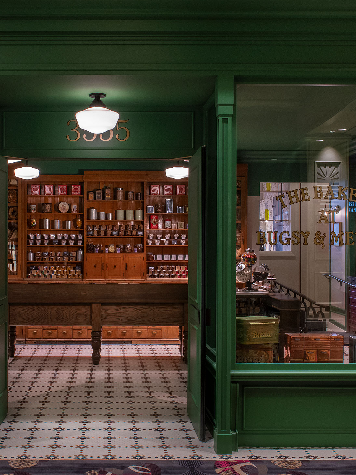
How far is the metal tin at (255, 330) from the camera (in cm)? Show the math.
Edges: (236, 330), (279, 330)
Real size ≈ 33.1 cm
Size in the image = 279 - 236 = 43 px
Focal length ≈ 480 px
Depth = focal length · real size / size in the image = 480 · 33.1 / 43 = 369.5 cm
